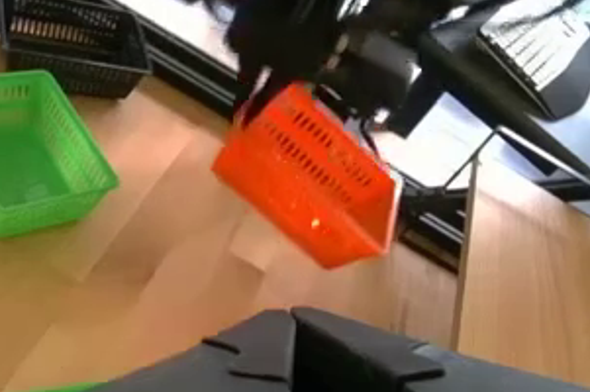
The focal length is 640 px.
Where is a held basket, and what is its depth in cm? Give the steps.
Location: (310, 185)
Endpoints: (250, 120), (383, 253)
Span in the image = √((383 - 250)² + (253 - 120)²) = 188 px
True span ≈ 15.4 cm
Distance = focal length × true span / span in the image = 640 × 15.4 / 188 = 52.4 cm
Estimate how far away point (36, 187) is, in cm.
60.0
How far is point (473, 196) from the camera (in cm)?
59.6
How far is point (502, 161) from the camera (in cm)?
66.4
